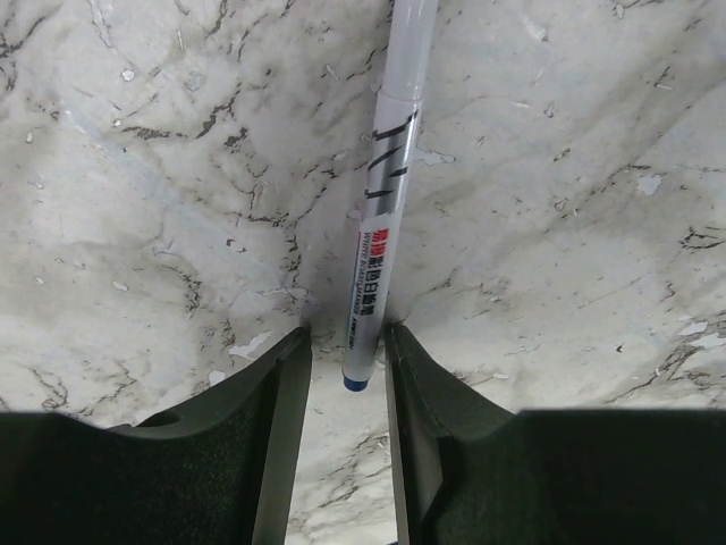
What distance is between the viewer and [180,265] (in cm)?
13.0

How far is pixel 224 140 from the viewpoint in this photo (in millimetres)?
106

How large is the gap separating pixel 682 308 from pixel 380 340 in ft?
0.328

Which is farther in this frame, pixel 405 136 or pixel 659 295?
pixel 659 295

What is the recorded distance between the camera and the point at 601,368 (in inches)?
6.47

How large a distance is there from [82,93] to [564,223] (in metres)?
0.124

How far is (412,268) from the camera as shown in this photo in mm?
132

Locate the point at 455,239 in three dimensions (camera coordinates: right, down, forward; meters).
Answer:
(0.025, -0.011, 0.126)

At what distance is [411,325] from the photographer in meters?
0.148

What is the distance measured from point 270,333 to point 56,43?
94 mm

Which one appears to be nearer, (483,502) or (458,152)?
(483,502)

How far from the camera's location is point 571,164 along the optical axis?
4.39 inches

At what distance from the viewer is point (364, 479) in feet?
0.707

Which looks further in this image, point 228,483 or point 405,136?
point 405,136

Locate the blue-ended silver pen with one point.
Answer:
(380, 217)

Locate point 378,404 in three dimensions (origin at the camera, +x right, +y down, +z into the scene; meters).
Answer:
(0.004, 0.050, 0.176)

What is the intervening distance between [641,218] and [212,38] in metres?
0.117

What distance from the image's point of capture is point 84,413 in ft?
0.579
